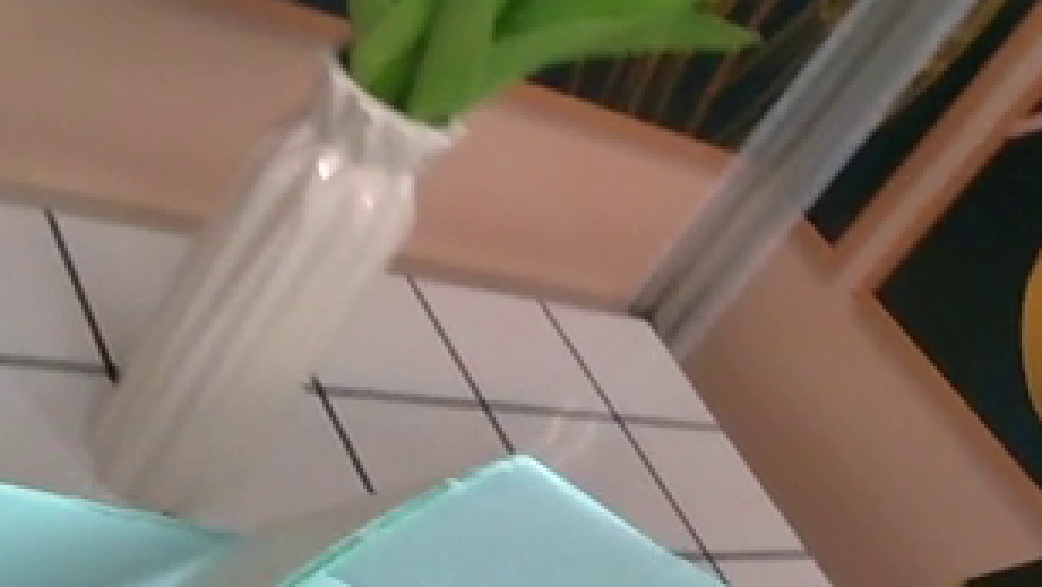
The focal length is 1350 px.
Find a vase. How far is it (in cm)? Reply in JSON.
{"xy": [286, 262], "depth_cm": 43.3}
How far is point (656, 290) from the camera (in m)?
0.920
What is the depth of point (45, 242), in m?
0.565
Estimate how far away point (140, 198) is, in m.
0.644
